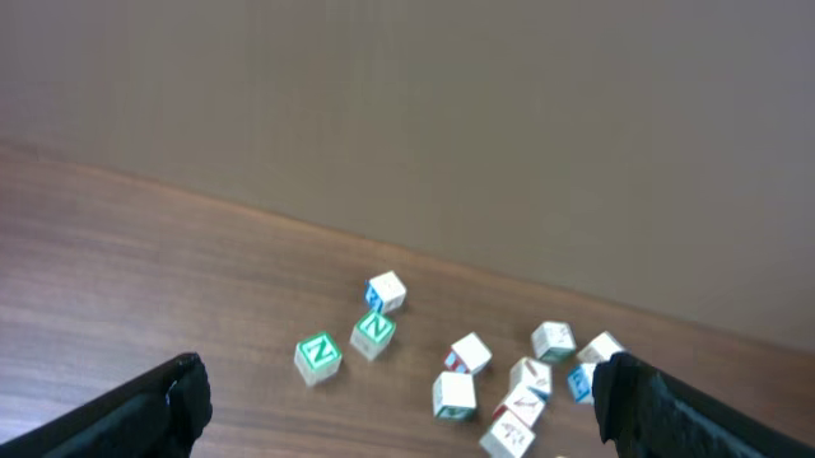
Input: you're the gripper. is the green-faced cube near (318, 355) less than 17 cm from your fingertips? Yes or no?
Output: No
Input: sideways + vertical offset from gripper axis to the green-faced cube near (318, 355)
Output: 7.5 cm left, then 17.9 cm down
